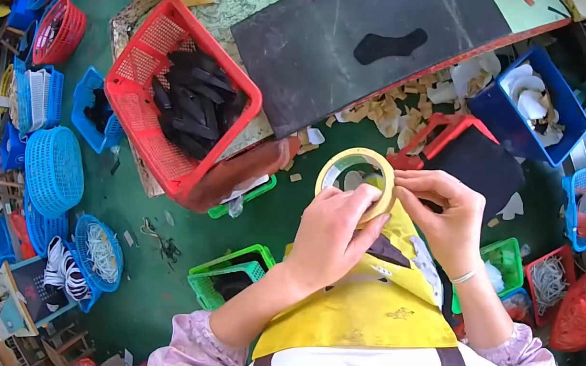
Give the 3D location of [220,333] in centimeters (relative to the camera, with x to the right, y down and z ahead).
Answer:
(-9.2, 17.2, 30.3)

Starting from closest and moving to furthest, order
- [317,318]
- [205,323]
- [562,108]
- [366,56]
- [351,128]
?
[317,318] → [205,323] → [366,56] → [562,108] → [351,128]

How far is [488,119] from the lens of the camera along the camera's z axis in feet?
3.518

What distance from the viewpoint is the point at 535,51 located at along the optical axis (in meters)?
0.726

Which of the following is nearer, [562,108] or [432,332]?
[432,332]

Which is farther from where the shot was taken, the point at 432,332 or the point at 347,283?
the point at 347,283

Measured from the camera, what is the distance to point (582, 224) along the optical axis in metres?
0.816

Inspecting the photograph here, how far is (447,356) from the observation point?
0.628 ft

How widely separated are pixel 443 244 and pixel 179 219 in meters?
1.607

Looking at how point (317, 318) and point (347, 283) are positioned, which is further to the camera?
point (347, 283)

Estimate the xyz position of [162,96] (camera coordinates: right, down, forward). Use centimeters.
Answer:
(-35.2, -21.3, 69.4)

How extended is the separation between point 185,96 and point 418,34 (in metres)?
0.538

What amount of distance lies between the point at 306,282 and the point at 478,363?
0.186m

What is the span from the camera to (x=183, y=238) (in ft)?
5.391

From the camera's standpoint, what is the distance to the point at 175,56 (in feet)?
2.252

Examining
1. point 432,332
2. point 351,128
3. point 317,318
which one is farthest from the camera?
point 351,128

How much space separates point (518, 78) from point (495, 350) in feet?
3.216

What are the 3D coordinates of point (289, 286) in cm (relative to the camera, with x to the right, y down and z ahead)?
(-0.7, 10.7, 29.2)

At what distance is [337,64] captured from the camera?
57.4 centimetres

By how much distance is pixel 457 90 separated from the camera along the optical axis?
1.170 m

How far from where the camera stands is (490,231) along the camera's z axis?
124.1 cm

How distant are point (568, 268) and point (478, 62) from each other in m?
1.235

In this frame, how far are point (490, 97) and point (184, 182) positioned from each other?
3.481 ft
